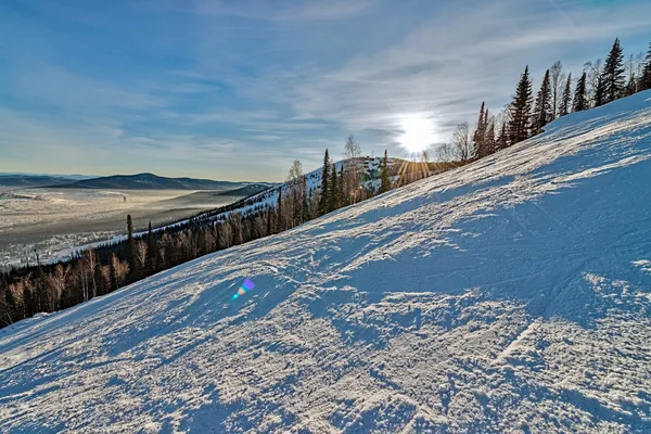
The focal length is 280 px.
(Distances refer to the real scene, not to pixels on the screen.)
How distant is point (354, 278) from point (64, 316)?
15.4 metres

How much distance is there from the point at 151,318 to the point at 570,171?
14.0 meters

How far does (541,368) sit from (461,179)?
1241 cm

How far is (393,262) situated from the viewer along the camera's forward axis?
775 centimetres

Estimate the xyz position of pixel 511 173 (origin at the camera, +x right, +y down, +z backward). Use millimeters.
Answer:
(7843, -1852, -11867)

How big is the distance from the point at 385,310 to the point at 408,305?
47 centimetres

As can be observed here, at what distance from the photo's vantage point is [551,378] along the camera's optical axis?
3.47 meters

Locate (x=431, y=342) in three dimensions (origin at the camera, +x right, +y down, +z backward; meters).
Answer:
(1.72, 2.04, -4.58)

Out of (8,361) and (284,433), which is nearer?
(284,433)

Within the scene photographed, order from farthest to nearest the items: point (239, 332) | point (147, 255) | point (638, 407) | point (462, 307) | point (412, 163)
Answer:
point (412, 163) > point (147, 255) > point (239, 332) > point (462, 307) > point (638, 407)

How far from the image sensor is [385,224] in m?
11.4

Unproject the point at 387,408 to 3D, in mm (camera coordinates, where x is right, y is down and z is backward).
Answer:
(805, 2470, -3631)

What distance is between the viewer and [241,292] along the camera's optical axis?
331 inches

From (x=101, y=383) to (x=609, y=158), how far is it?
15.2 m

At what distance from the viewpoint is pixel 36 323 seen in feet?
52.4

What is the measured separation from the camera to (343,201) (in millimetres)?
44812

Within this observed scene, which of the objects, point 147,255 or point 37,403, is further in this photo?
point 147,255

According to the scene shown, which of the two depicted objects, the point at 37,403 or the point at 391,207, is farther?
the point at 391,207

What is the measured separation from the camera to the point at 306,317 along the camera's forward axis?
6246 millimetres

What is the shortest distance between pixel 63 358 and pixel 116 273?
4598 centimetres

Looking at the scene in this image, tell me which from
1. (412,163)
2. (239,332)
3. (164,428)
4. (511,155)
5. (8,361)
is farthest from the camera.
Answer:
(412,163)

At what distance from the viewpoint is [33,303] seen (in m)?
42.0

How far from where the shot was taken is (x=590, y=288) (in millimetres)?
4746
